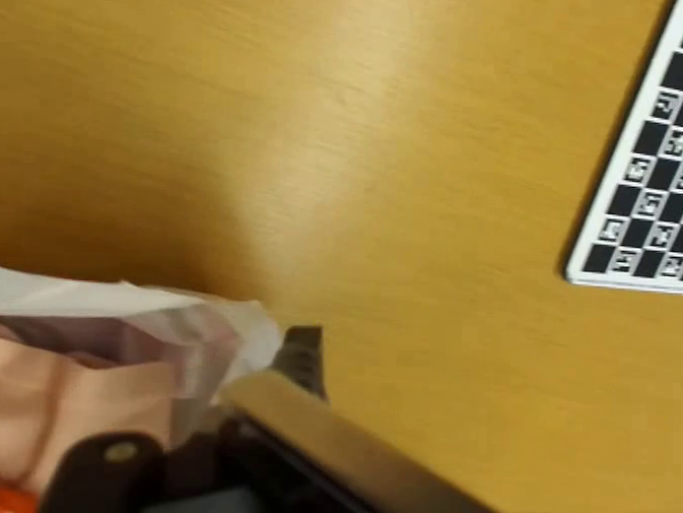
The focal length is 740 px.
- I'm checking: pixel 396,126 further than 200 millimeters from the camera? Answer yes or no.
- Yes
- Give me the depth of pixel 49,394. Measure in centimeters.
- That's 35.6 centimeters.
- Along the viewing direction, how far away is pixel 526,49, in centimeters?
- I'd estimate 38.2 centimeters.
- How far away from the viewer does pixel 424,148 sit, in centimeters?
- Depth: 39.6 centimeters.
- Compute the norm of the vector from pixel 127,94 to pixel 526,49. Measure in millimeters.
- I get 200 millimeters.
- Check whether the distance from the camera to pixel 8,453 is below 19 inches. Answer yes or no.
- Yes
